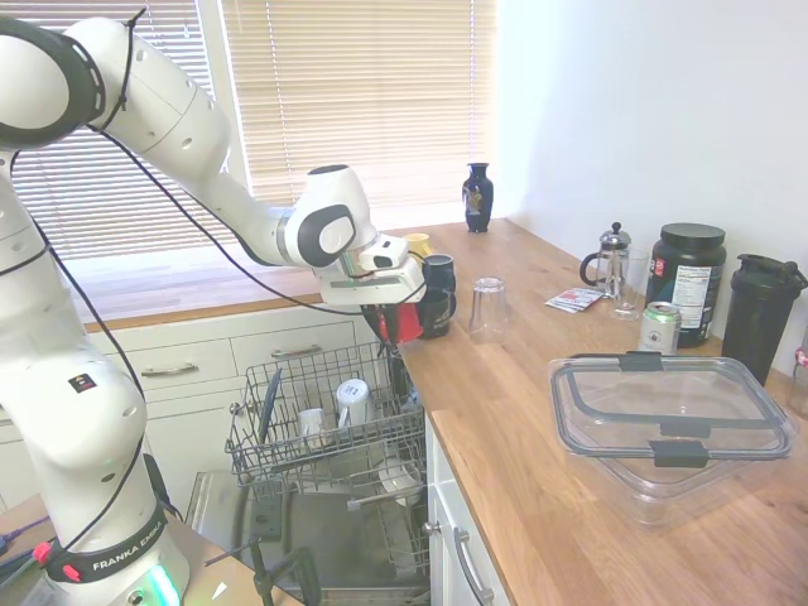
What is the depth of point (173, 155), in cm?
56.6
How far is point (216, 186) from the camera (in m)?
0.705
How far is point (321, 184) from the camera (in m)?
0.755
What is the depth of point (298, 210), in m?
0.738
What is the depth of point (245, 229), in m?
0.775
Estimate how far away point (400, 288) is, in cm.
85.9
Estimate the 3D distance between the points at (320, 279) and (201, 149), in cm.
37.1
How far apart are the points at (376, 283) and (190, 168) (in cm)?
37.3
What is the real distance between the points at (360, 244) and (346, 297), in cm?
13.5
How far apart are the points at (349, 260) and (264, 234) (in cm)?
14.3
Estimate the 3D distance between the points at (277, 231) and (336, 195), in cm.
10.6
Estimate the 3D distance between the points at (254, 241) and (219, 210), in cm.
7.5
